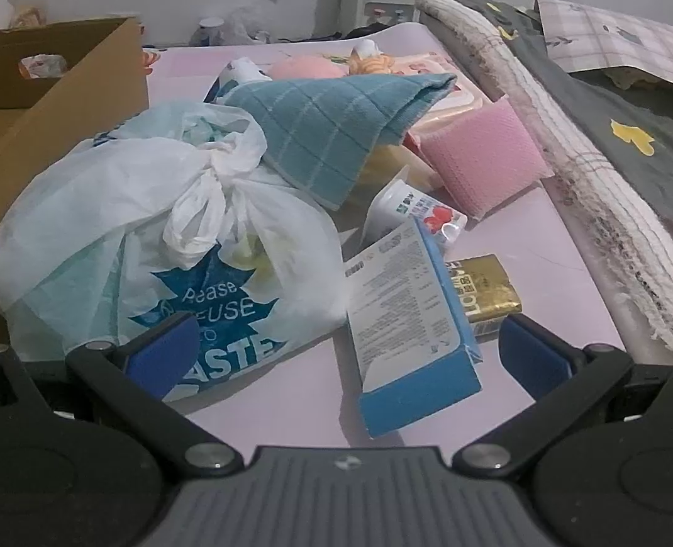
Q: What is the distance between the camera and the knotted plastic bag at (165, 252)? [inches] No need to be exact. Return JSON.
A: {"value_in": 10}
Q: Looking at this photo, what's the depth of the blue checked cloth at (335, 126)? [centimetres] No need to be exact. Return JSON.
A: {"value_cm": 32}
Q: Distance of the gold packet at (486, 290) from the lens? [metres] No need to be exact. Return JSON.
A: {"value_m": 0.33}
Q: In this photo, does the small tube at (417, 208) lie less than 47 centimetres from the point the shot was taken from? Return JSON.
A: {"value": true}
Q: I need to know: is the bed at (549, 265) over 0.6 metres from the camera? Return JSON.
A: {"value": false}
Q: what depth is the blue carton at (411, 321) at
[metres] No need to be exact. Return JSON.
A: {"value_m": 0.29}
